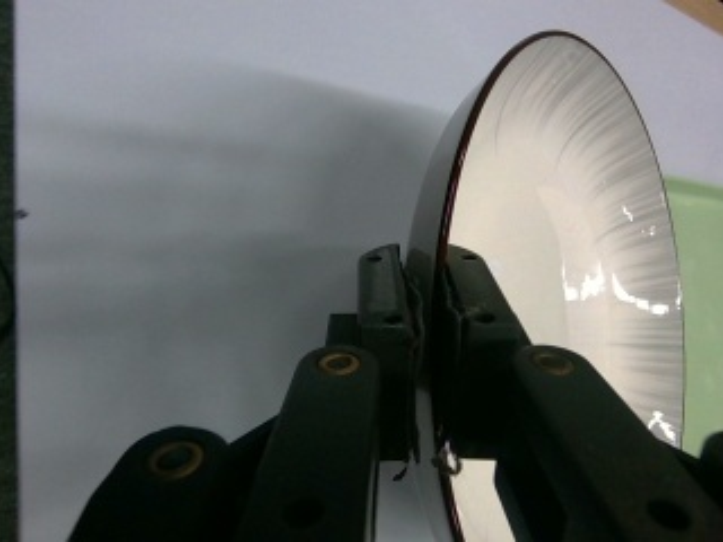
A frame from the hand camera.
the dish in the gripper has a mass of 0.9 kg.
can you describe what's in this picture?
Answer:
a black robot gripper is pinching the dark rim of a shiny whitish dish, tilted up on its side over a pale surface.
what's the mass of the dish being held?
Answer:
0.9 kg
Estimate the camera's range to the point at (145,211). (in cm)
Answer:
16.3
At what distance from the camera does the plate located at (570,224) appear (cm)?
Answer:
19.9
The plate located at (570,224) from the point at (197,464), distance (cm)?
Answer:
18.1
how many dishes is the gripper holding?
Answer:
the gripper is holding one dish.
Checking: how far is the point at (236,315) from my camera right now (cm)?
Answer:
17.0
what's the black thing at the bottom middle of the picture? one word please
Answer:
gripper
